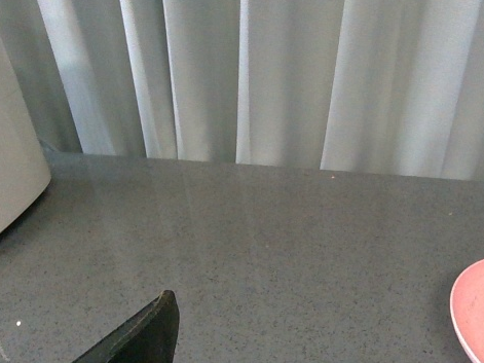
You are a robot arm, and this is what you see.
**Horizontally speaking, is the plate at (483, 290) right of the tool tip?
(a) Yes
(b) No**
a

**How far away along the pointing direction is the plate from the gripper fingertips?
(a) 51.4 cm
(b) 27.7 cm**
b

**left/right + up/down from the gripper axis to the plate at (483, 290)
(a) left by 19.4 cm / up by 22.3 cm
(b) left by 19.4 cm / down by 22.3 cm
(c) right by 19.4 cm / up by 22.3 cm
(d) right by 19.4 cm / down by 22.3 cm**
d

